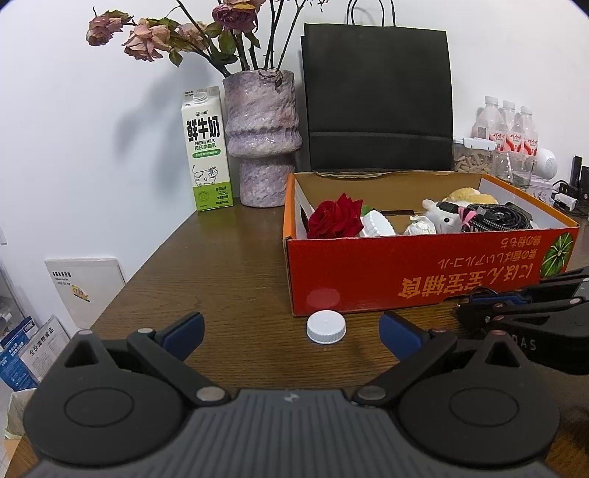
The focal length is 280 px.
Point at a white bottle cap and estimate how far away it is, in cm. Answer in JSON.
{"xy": [326, 327], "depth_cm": 19.5}
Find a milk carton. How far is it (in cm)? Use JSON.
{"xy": [206, 150], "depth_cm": 45.4}
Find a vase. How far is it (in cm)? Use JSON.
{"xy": [262, 139], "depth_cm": 41.2}
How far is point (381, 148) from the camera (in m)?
0.42
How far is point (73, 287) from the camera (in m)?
0.76
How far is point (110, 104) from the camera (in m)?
0.50
